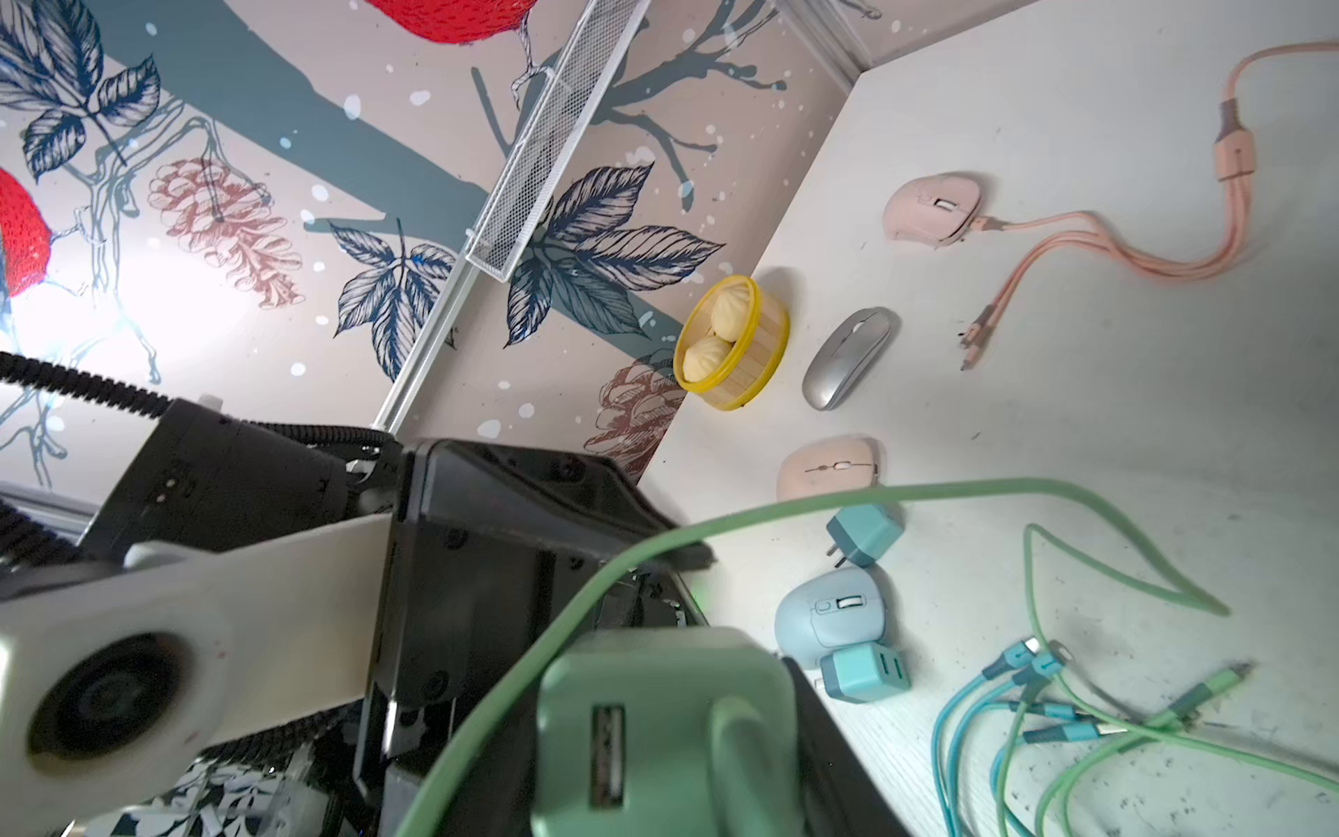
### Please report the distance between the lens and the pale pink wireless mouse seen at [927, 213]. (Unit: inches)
17.8 inches

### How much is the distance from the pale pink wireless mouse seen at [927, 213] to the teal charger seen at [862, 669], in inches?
15.1 inches

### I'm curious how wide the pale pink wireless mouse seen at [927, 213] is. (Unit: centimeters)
8.5 centimeters

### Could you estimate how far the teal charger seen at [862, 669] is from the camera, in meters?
0.326 meters

